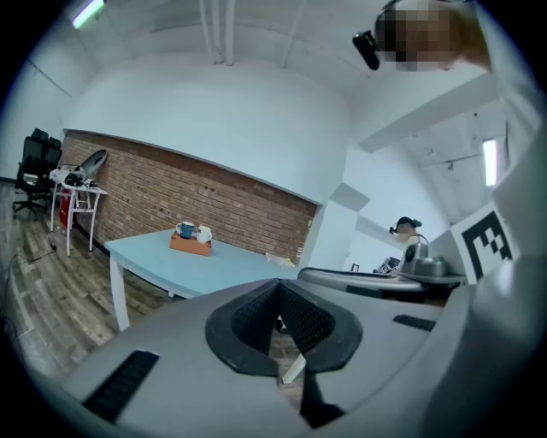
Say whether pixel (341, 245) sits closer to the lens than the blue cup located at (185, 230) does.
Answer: no
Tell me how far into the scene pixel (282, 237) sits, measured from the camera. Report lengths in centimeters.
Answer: 128.4 cm
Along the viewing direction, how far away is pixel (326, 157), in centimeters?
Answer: 122.4 cm
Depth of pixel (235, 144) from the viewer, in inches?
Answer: 41.1 in
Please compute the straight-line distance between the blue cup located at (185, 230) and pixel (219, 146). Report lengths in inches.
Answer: 31.2 in
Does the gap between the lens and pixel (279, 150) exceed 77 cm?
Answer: yes
